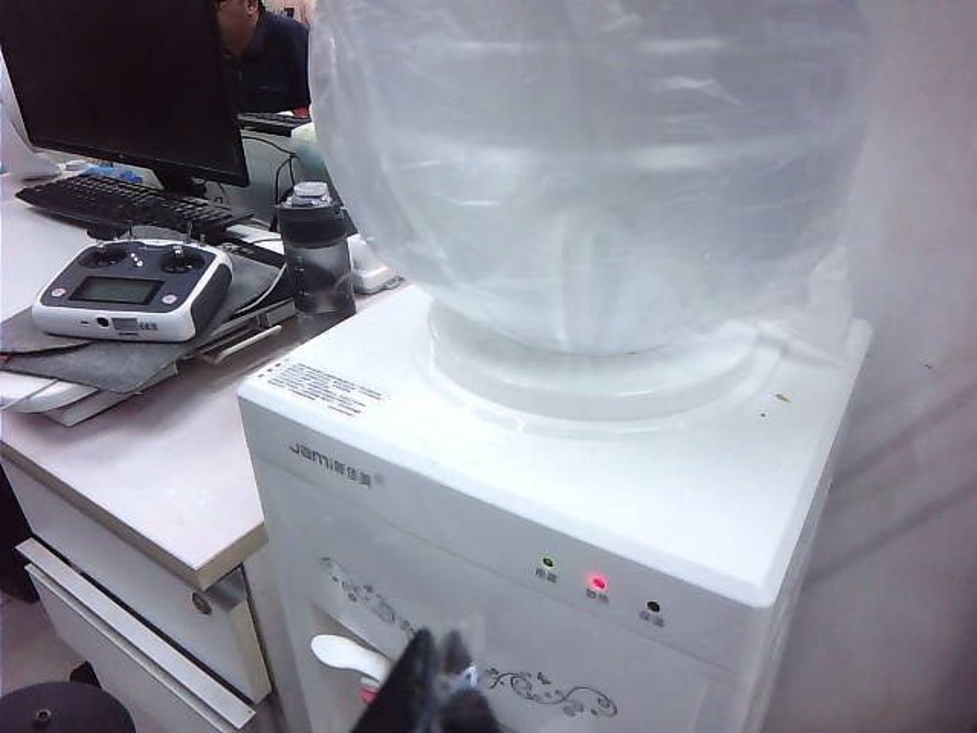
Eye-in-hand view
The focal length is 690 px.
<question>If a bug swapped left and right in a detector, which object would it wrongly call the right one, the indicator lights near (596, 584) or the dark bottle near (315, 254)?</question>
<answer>The dark bottle</answer>
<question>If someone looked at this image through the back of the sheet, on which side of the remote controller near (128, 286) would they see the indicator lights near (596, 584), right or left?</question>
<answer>Left</answer>
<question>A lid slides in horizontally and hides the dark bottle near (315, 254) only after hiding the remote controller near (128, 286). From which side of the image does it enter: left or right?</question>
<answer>Left</answer>
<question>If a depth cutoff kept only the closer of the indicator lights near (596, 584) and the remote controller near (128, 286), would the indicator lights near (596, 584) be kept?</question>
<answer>Yes</answer>
